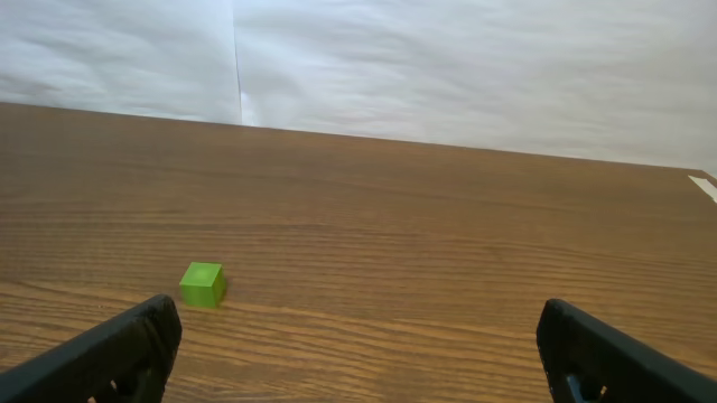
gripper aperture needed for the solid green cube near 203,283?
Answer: Approximately 3.5 cm
